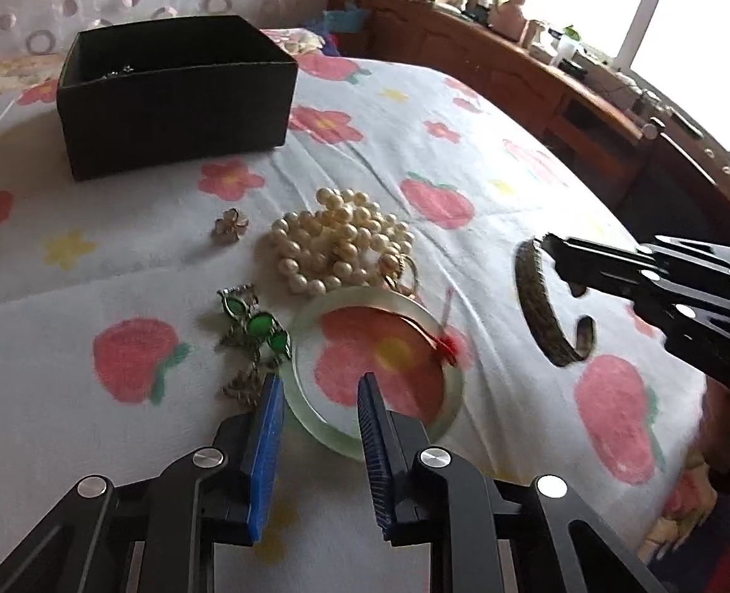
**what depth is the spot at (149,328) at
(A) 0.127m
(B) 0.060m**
A

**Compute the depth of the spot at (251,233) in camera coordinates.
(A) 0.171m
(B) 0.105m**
A

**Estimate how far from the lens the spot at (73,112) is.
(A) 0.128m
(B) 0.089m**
A

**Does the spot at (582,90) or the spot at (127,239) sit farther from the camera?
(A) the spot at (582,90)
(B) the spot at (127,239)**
A

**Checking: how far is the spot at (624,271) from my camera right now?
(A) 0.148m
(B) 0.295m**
A

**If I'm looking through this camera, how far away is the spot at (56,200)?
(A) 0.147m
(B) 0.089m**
A

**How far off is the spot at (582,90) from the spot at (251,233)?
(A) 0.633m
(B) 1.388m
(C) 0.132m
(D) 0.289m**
B

